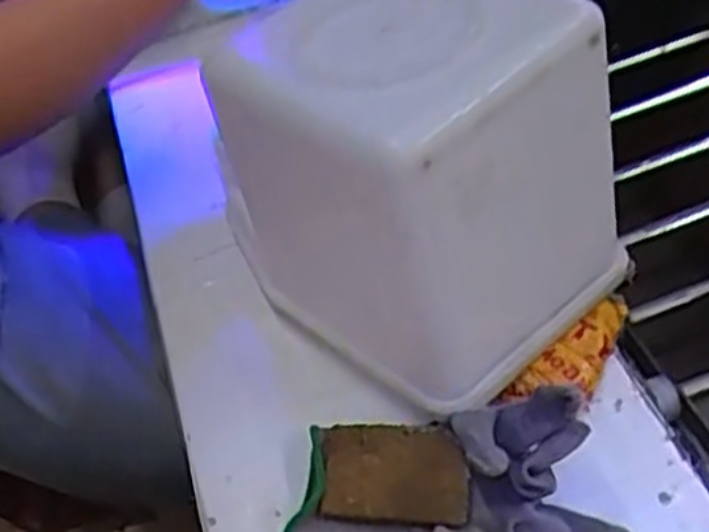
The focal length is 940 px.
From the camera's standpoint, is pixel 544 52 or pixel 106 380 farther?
pixel 106 380

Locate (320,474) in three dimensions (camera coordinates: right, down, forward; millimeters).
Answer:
(-17, 103, 461)

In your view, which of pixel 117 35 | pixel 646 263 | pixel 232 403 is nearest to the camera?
pixel 232 403

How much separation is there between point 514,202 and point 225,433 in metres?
0.20

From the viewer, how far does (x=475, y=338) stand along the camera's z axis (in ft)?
1.48

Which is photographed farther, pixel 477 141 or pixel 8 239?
pixel 8 239

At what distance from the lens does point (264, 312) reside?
543mm

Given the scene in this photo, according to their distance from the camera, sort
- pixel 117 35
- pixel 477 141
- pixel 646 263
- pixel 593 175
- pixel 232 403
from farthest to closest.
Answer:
pixel 117 35 → pixel 646 263 → pixel 232 403 → pixel 593 175 → pixel 477 141

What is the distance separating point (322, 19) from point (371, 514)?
23.5cm

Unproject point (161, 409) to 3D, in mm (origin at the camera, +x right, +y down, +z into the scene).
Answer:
(-133, 98, 634)

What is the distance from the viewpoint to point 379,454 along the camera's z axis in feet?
1.49

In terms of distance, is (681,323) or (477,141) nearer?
(477,141)

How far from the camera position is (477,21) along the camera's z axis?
1.377 ft

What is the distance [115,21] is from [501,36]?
354 millimetres

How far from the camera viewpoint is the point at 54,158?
37.62 inches

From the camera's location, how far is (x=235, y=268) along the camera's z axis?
1.922 feet

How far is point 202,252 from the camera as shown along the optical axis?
0.60 m

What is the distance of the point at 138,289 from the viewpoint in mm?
724

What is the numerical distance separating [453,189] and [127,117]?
438 mm

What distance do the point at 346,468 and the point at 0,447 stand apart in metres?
0.35

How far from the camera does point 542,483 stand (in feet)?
1.40

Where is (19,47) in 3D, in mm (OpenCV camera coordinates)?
(-223, -145, 618)

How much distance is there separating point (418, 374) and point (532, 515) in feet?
0.28
